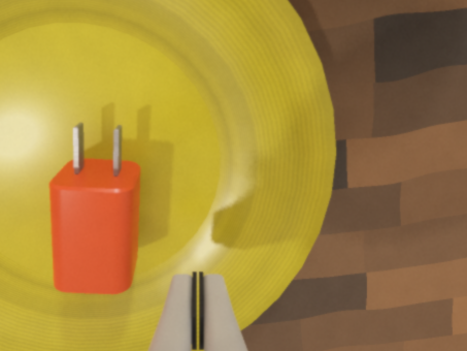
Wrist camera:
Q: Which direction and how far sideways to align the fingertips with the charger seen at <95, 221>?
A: 0.032 meters left
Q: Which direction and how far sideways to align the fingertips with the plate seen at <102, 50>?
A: 0.033 meters left
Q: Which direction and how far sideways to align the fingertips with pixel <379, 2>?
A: 0.063 meters right
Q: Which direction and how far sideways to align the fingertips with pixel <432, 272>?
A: 0.104 meters right
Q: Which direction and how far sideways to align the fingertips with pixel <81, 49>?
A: 0.040 meters left
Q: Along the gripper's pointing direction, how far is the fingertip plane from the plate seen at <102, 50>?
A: 0.026 meters
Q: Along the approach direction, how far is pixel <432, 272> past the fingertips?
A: 0.034 meters
